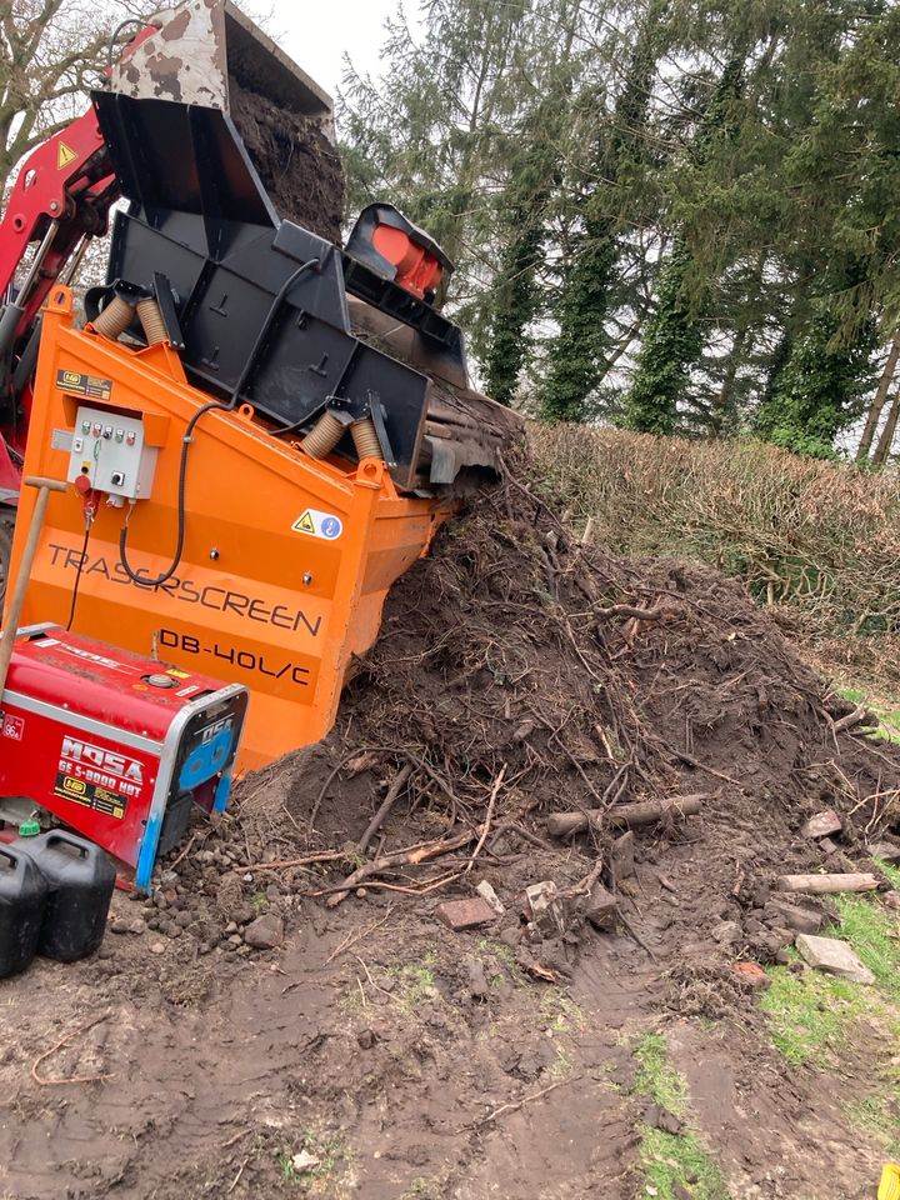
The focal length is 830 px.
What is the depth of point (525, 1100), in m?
2.479
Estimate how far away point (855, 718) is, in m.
6.273
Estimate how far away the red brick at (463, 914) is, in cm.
325.8
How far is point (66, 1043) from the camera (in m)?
2.216
